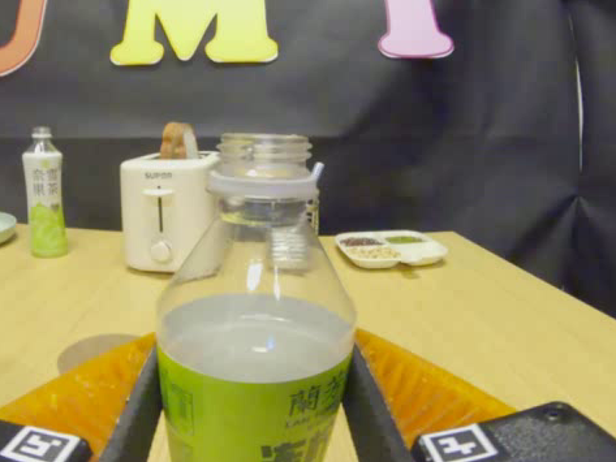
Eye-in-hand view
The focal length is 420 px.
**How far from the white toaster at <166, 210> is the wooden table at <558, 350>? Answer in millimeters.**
467

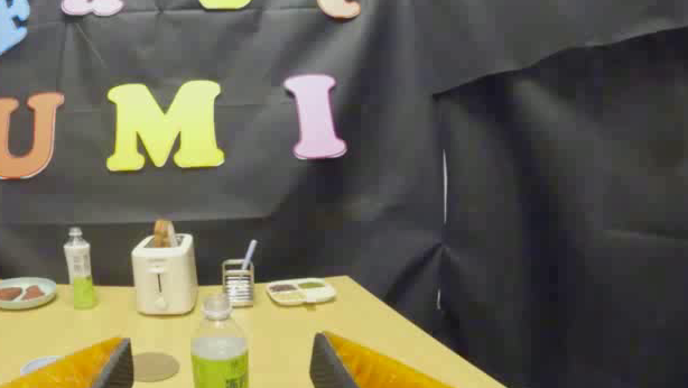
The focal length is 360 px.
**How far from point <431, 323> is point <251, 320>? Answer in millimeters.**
789

